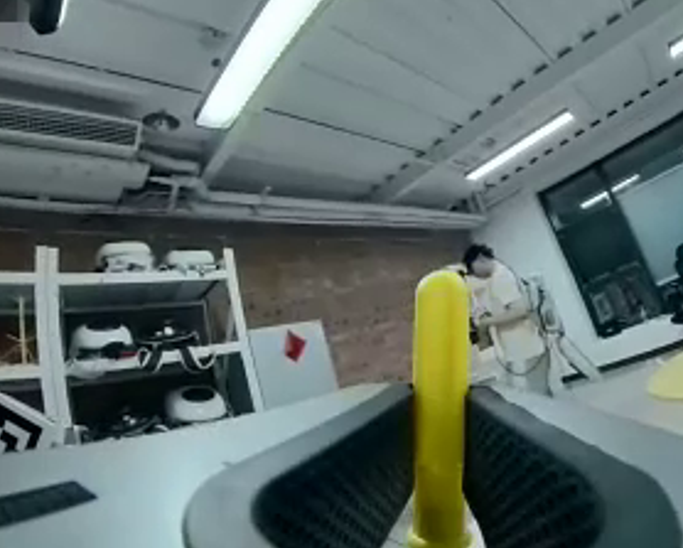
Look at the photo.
* **the spot at [374, 111] depth estimate (metres):** 2.8
* **the spot at [512, 114] camera depth (metres):** 2.8
* **the spot at [232, 291] camera range (metres):** 2.3
* **the spot at [99, 116] compared to the spot at [384, 246], nearer:** spot at [99, 116]
